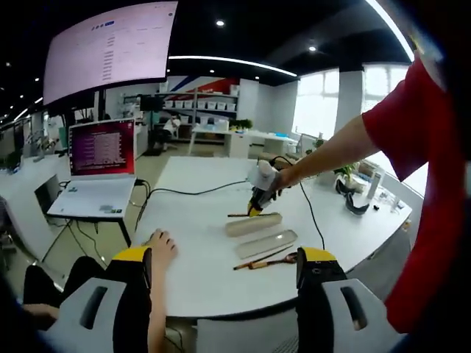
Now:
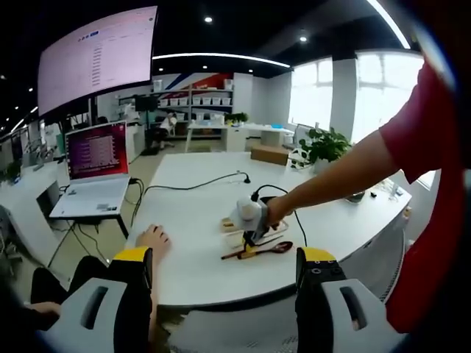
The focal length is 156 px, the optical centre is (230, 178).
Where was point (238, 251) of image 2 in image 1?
[249, 262]
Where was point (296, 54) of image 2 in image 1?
[303, 63]
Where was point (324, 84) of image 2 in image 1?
[330, 95]
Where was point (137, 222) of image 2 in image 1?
[141, 226]
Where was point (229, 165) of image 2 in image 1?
[236, 171]
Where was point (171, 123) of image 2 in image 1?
[174, 125]
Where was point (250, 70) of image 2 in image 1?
[256, 77]
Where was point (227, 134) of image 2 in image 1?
[231, 140]
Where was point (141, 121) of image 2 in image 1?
[145, 121]
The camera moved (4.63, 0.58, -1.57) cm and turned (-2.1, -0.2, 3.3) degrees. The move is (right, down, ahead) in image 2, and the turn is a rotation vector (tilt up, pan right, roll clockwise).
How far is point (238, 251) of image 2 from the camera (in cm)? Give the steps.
Match in image 1: (249, 262)
Lens distortion: too large to triangulate
Depth by eye ≈ 42.8 cm
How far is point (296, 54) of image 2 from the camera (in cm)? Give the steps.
Match in image 1: (303, 63)
Lens distortion: too large to triangulate
Depth by eye ≈ 297.0 cm
